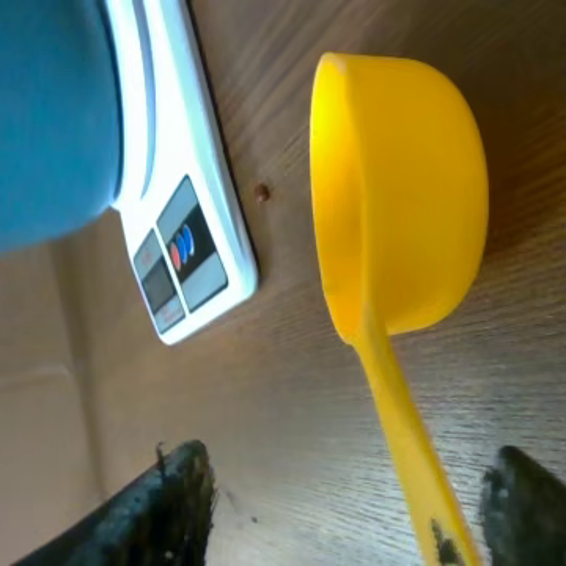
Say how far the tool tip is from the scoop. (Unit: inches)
2.1 in.
